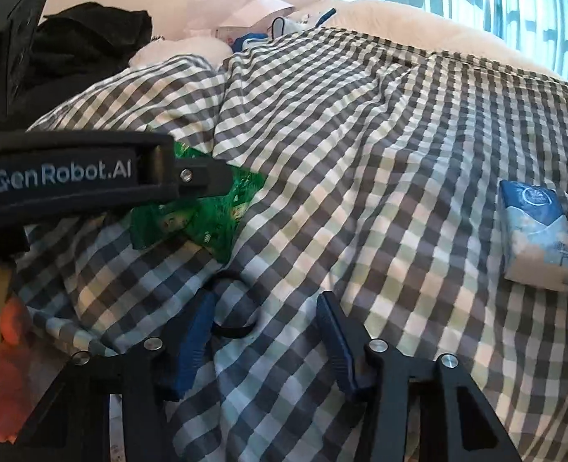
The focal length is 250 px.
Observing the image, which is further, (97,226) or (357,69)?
(357,69)

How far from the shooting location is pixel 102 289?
11.4cm

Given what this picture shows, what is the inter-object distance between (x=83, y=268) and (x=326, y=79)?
276 mm

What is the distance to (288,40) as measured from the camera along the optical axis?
0.292 metres

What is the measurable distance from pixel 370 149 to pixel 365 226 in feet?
0.227

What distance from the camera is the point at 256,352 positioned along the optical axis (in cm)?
10.6

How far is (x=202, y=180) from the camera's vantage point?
0.336 ft

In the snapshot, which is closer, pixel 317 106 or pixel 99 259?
pixel 99 259

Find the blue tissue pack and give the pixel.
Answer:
[536, 238]

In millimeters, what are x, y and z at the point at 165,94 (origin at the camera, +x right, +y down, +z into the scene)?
(-92, -109, 166)

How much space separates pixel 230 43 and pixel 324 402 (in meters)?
0.566

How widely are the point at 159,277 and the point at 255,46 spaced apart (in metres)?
0.305

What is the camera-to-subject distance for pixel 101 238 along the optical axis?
11.5cm

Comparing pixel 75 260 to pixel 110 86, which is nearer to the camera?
pixel 75 260

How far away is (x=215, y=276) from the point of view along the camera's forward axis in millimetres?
131

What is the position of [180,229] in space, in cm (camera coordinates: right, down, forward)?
(-5.7, -0.1, 13.2)

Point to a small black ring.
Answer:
(233,305)

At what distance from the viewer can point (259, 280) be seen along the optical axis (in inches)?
5.00

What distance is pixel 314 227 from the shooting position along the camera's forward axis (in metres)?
0.145

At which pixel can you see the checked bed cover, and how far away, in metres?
[390,138], 0.180 metres
